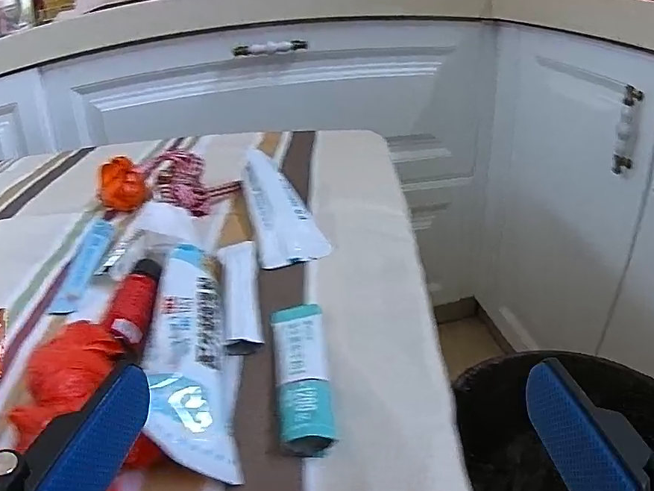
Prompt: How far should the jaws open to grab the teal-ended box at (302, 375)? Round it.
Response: 2 centimetres

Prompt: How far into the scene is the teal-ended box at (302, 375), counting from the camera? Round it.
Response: 18 centimetres

